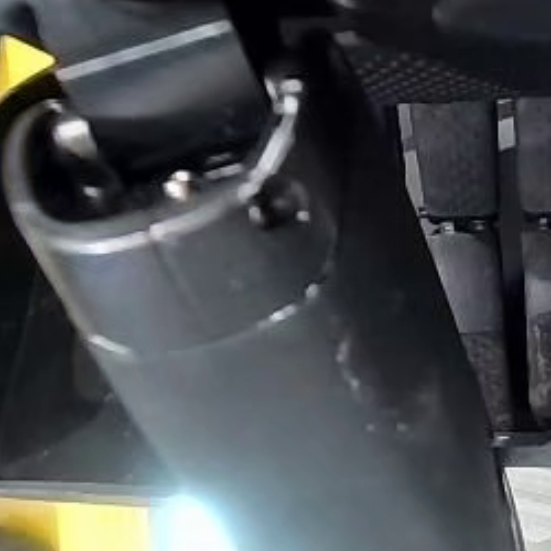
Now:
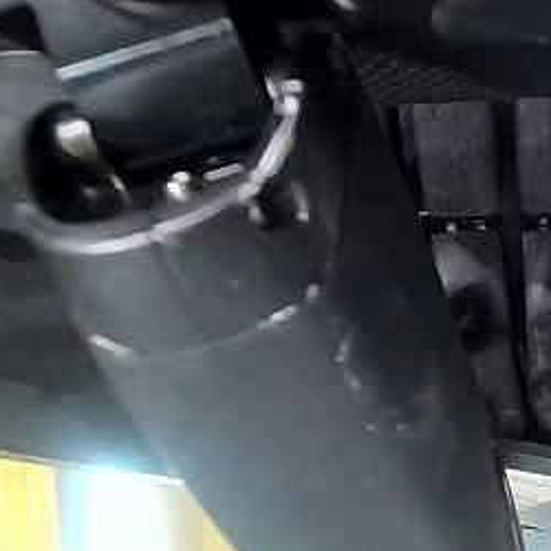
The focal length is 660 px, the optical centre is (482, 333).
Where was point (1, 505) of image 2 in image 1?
[97, 518]
